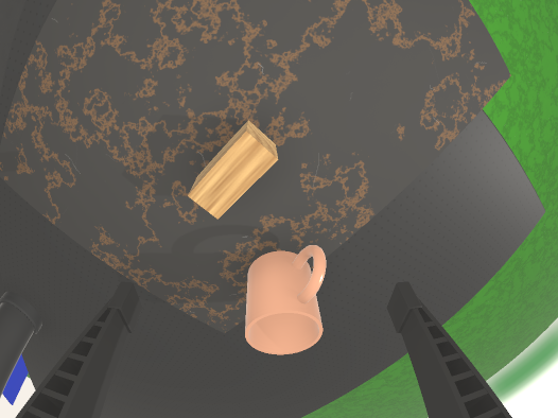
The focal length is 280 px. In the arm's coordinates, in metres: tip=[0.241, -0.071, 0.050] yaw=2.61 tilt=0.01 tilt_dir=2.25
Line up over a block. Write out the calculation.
Block: at (233, 170)
Where the gripper would land: (262, 169)
Gap right in the picture ~ -0.020 m
Gap up in the picture ~ 0.014 m
Picture right, in the arm's axes = (cos(yaw), sin(yaw)) = (cos(2.61), sin(2.61)) = (-0.862, 0.507)
Picture up, in the arm's axes = (-sin(yaw), cos(yaw)) = (-0.507, -0.862)
Move = gap right * picture right + gap up * picture up = -0.020 * (-0.862, 0.507) + 0.014 * (-0.507, -0.862) = (0.010, -0.022) m
New position = tip + move = (0.241, -0.071) + (0.010, -0.022) = (0.251, -0.093) m
Length of the move = sqrt(0.010**2 + (-0.022)**2) = 0.024 m
Lined up before the move (within 0.02 m)? 0.024 >= 0.02, so no
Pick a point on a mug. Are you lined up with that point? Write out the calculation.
Mug: at (284, 295)
Where the gripper would land: (262, 169)
Gap right in the picture ~ 0.017 m
Gap up in the picture ~ -0.084 m
Picture right, in the arm's axes = (cos(yaw), sin(yaw)) = (cos(2.61), sin(2.61)) = (-0.862, 0.507)
Picture up, in the arm's axes = (-sin(yaw), cos(yaw)) = (-0.507, -0.862)
Move = gap right * picture right + gap up * picture up = 0.017 * (-0.862, 0.507) + (-0.084) * (-0.507, -0.862) = (0.028, 0.081) m
New position = tip + move = (0.241, -0.071) + (0.028, 0.081) = (0.269, 0.010) m
Length of the move = sqrt(0.028**2 + 0.081**2) = 0.086 m
Lined up (within 0.02 m)? 0.086 >= 0.02, so no
